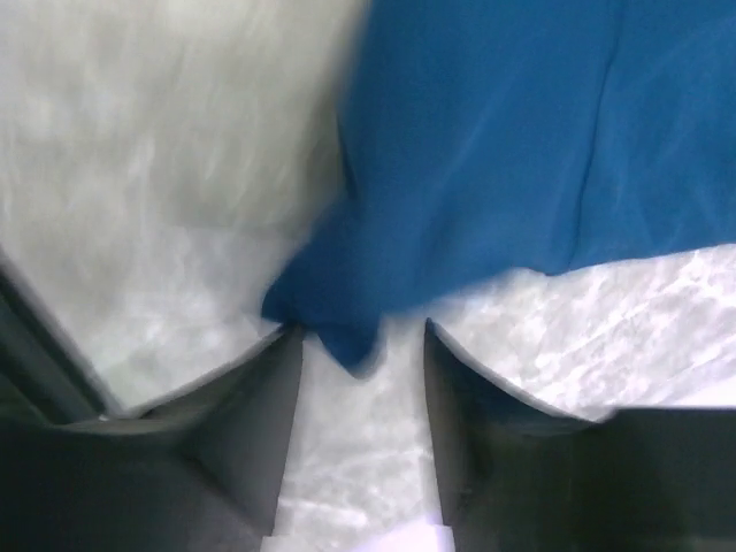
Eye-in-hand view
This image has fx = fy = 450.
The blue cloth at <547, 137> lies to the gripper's right.
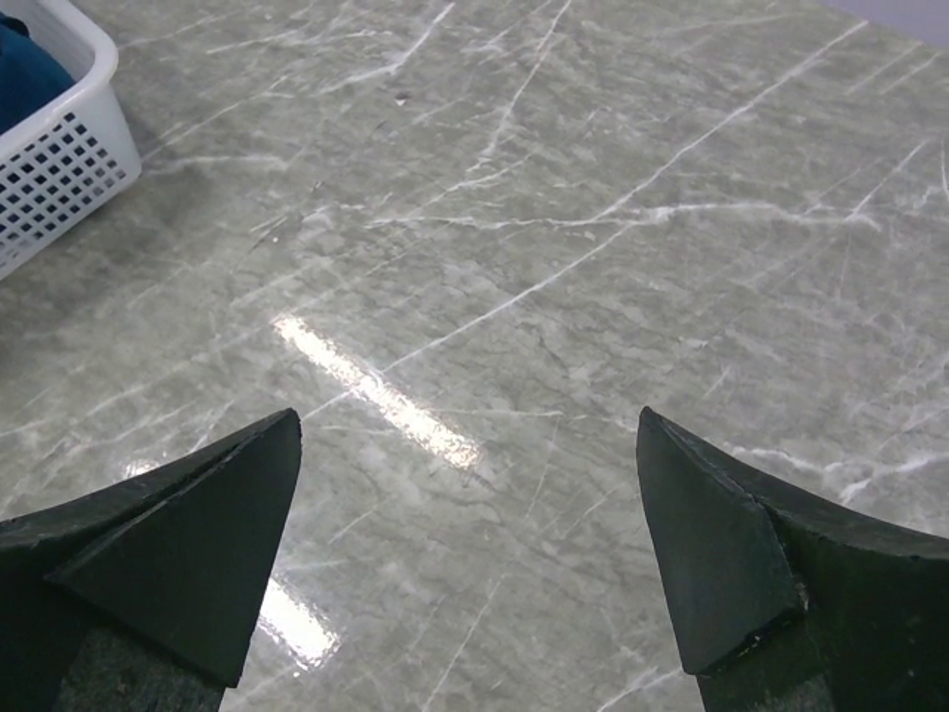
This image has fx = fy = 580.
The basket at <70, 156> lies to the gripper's left.
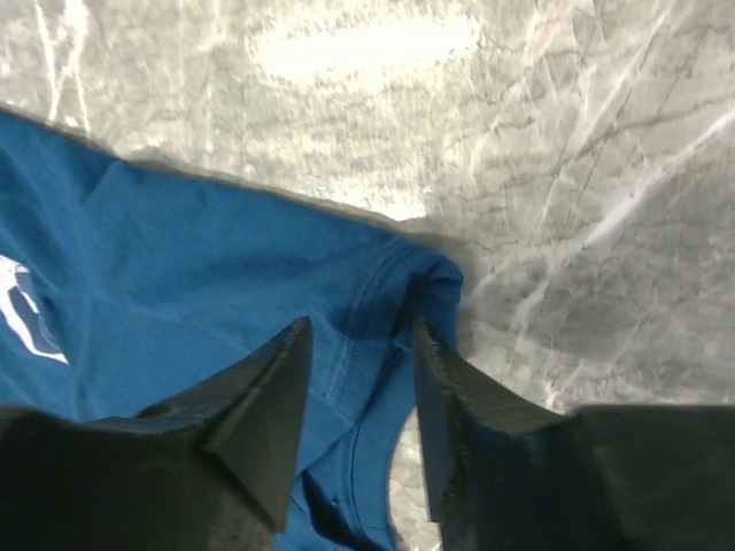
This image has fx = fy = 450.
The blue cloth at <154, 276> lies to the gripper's left.
